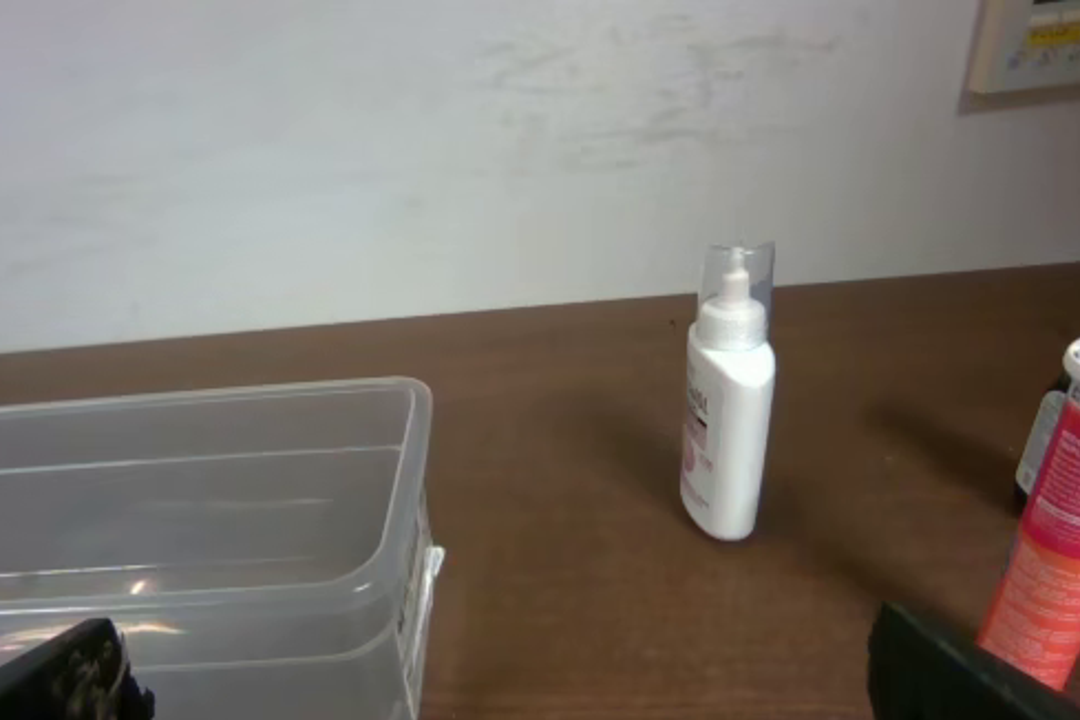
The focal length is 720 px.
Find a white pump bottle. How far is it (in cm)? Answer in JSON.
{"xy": [727, 350], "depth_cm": 30.4}
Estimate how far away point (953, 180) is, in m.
0.57
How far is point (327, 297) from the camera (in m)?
0.63
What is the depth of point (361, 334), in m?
0.61
